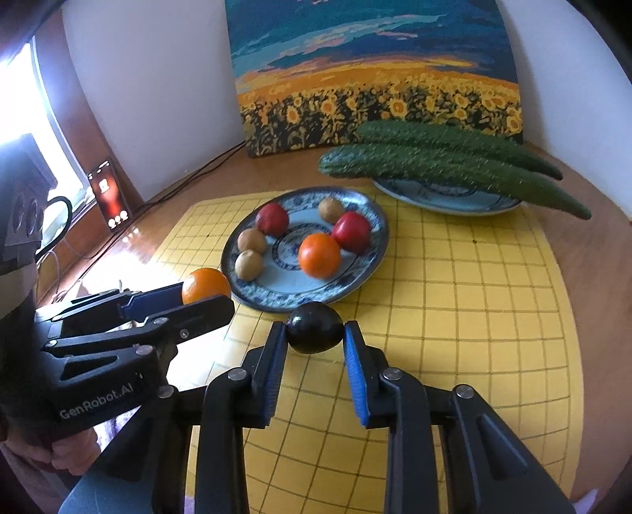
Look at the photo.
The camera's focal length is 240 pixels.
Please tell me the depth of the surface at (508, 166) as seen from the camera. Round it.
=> The camera is 0.15 meters from the surface at (508, 166).
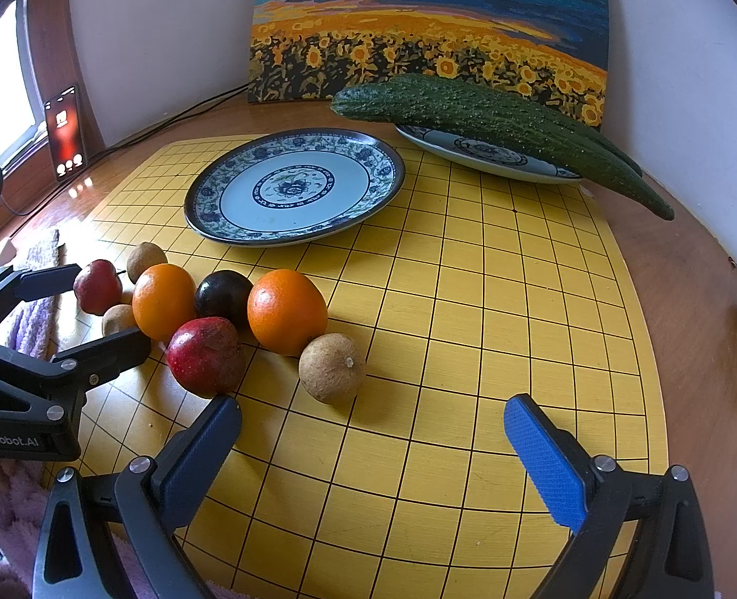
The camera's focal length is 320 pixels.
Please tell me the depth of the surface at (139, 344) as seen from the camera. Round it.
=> The camera is 0.12 meters from the surface at (139, 344).
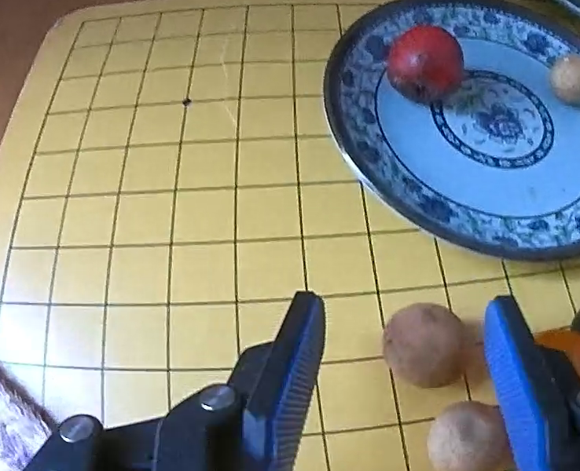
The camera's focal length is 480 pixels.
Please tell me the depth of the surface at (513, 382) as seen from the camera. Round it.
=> The camera is 0.08 meters from the surface at (513, 382).
